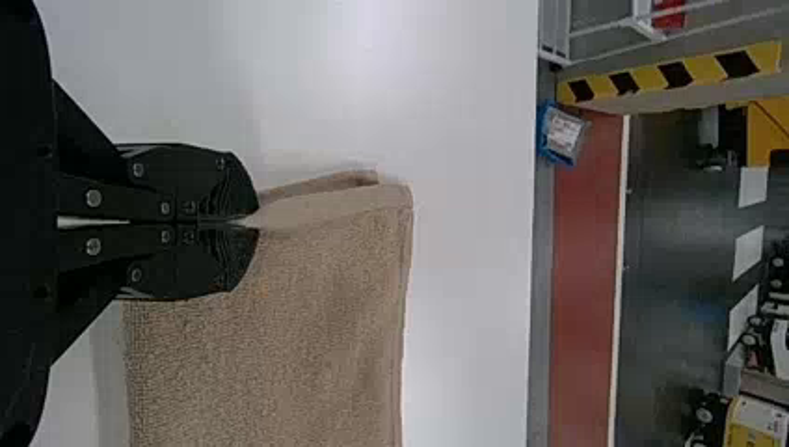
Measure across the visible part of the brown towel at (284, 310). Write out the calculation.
Real span ~ 16.9 cm
Endpoints: (125, 310), (402, 310)
Span in the image = 402 - 125 = 277 px
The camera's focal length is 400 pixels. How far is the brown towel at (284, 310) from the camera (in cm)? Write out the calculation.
Depth = focal length * real span / span in the image = 400 * 16.9 / 277 = 24.4 cm
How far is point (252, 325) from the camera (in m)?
0.223
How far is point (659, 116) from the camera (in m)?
2.986
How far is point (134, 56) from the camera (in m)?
0.177
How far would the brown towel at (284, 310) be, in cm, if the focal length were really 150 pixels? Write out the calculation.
Depth = focal length * real span / span in the image = 150 * 16.9 / 277 = 9.2 cm
